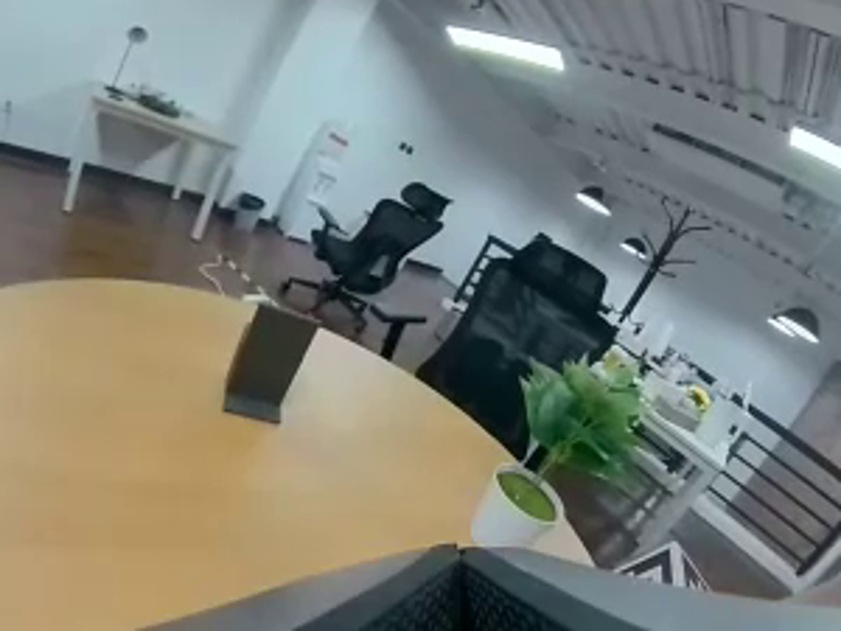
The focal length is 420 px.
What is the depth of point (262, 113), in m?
3.25
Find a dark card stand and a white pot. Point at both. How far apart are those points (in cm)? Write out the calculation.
Dark card stand: at (276, 340), depth ~ 52.5 cm
White pot: at (500, 525), depth ~ 52.3 cm
Difference across the image ~ 38.1 cm
Depth difference = 52.5 - 52.3 = 0.2 cm
Straight-line distance = sqrt(difference across the image**2 + depth difference**2) = sqrt(38.1**2 + 0.2**2) = 38.1 cm
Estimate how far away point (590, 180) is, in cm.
520.3
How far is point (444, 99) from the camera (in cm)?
477.7
